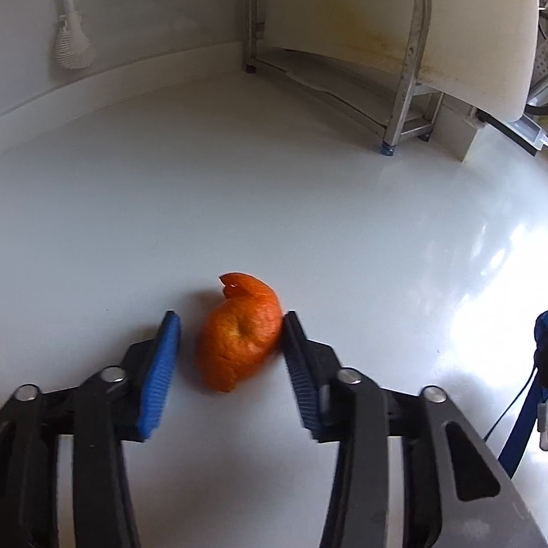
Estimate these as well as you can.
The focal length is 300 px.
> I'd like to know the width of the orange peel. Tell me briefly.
Around 30 millimeters, I'd say.
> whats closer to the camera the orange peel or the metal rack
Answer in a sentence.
The closer one is the orange peel.
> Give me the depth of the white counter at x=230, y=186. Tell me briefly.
Estimated at 189 millimeters.
